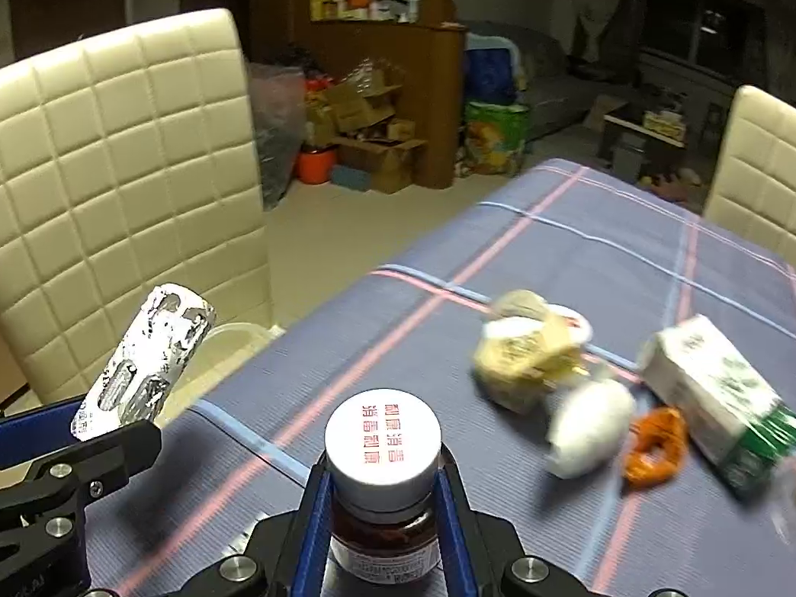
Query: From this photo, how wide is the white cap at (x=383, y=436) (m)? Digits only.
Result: 0.027
